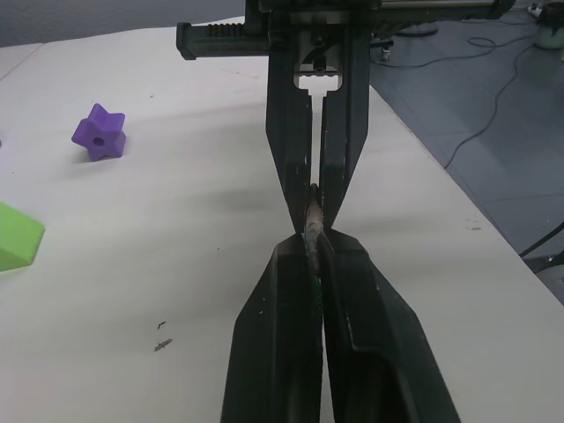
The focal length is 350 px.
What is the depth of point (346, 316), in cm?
6.5
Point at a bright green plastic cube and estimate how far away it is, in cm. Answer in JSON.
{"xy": [22, 231], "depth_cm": 19.0}
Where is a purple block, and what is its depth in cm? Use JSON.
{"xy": [99, 132], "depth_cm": 24.6}
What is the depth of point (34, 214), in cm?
21.8
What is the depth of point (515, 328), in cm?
13.8
